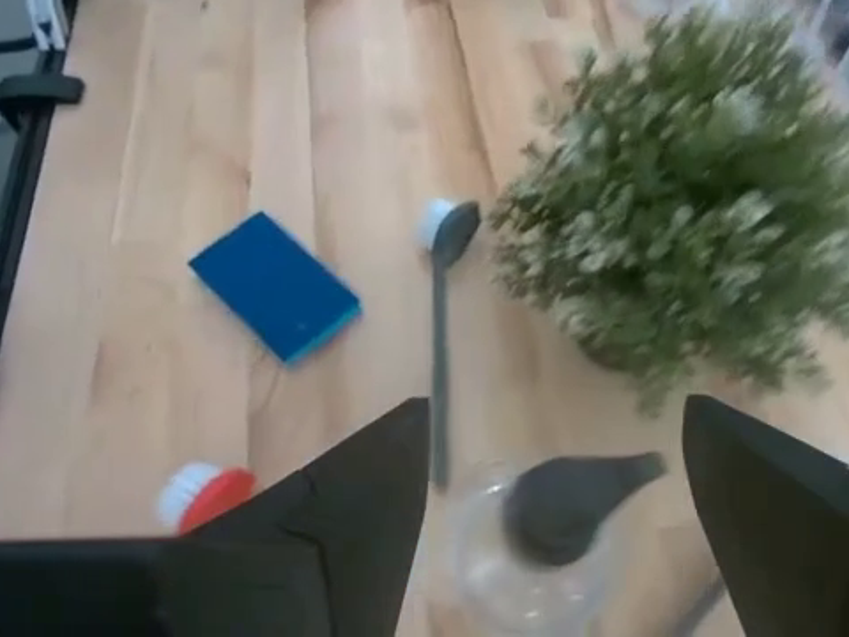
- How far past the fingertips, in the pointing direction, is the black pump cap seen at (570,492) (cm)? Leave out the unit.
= 3.5
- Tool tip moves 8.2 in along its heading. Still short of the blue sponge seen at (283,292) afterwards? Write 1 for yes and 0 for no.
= 1
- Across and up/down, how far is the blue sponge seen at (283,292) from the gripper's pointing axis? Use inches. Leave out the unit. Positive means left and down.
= [+6.3, +2.3]
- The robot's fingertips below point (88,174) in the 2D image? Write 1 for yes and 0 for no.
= 1
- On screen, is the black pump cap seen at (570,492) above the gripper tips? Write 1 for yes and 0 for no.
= 0
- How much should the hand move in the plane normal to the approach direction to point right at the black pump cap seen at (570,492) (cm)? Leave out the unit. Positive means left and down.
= [-0.6, +4.4]
